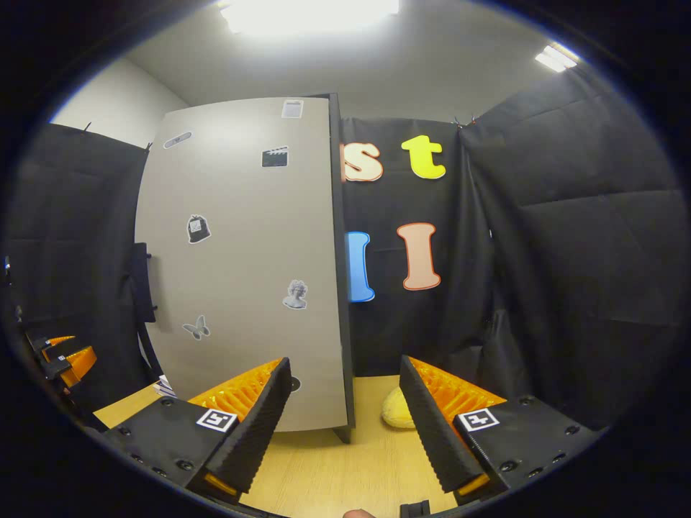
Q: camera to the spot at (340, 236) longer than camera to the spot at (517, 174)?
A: No
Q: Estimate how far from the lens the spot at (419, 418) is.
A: About 0.088 m
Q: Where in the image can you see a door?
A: (244, 273)
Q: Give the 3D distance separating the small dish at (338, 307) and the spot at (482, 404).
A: Not in view
